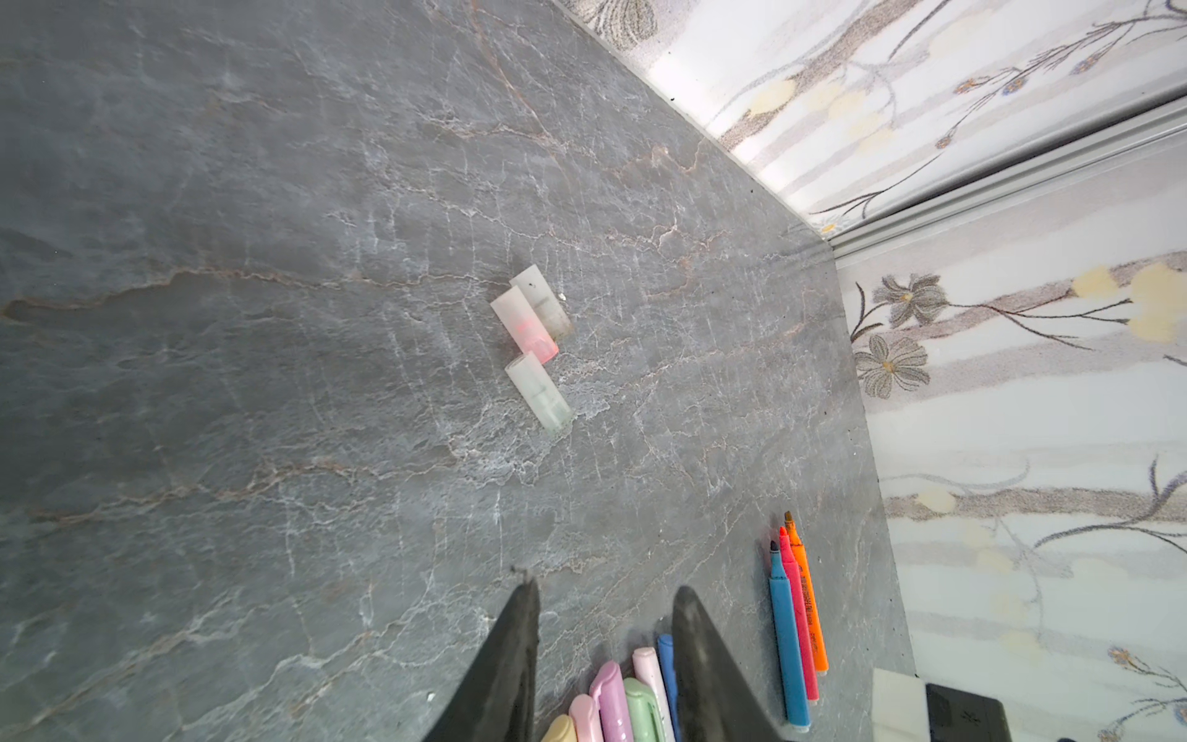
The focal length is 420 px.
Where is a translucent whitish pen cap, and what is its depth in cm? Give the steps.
Pixel: (513, 307)
Endpoints: (503, 294), (548, 360)
Span in the image = sqrt((548 - 503)^2 + (360 - 294)^2) = 80 px
Actual span ≈ 3.5 cm
Distance from the camera = focal length * actual span / span in the image = 420 * 3.5 / 80 = 18.4 cm
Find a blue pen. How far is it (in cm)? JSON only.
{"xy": [781, 588], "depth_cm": 31.2}
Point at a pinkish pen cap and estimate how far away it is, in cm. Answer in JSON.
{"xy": [608, 691], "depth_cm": 18.8}
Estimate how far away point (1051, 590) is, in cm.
54.6
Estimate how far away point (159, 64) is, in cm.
12.6
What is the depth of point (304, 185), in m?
0.15
